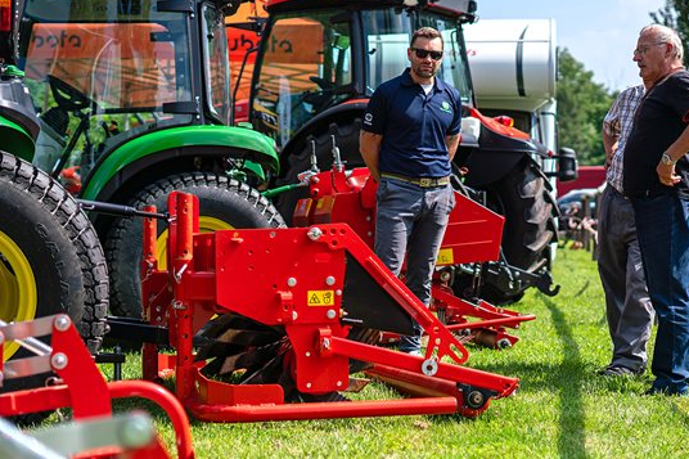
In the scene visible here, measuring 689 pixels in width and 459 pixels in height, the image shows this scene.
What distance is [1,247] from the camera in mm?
4547

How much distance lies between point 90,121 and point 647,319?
344 centimetres

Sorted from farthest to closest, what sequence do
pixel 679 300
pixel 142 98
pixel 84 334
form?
pixel 142 98, pixel 679 300, pixel 84 334

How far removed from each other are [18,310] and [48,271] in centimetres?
20

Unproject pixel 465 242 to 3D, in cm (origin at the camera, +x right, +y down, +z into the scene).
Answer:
(75, 8, 694)

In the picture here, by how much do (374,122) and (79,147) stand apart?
196cm

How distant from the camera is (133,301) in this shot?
6.39 meters

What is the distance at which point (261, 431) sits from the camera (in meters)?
4.72

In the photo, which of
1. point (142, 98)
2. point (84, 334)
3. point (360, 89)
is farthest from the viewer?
point (360, 89)

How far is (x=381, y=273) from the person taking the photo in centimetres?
500

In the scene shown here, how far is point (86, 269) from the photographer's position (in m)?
4.65

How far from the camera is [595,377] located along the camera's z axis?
6098mm

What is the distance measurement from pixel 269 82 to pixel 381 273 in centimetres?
533

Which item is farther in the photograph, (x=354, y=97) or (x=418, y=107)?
(x=354, y=97)

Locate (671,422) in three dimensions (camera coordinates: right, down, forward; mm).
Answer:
(1433, 845, 4905)

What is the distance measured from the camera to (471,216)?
694cm

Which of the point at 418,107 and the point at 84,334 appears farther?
the point at 418,107

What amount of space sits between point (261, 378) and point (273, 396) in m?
0.37

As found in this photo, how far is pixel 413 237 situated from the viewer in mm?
6029

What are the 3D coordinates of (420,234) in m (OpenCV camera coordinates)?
(0.41, 0.03, 6.00)

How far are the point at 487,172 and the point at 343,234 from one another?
4.57 metres

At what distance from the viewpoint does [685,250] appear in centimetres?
565

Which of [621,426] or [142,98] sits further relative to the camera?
[142,98]
